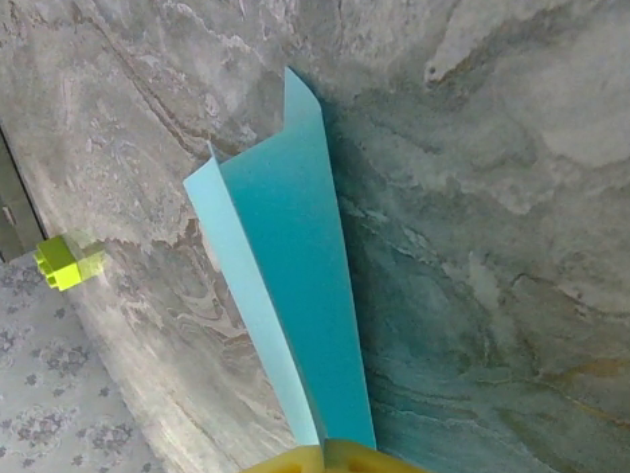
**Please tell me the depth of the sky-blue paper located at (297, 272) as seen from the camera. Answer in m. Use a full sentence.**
The range from the camera to the sky-blue paper located at (297, 272) is 0.111 m.

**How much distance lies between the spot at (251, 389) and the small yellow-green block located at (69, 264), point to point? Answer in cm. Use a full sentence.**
The real-world distance between the spot at (251, 389) and the small yellow-green block located at (69, 264) is approximately 28.4 cm.

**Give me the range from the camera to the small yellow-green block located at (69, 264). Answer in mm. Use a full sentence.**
The depth of the small yellow-green block located at (69, 264) is 427 mm.

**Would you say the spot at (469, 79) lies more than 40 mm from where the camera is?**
yes

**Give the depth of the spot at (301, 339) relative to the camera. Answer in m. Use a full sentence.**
The spot at (301, 339) has a depth from the camera of 0.116 m.

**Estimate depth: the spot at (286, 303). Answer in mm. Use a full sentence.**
The distance from the camera to the spot at (286, 303) is 114 mm.

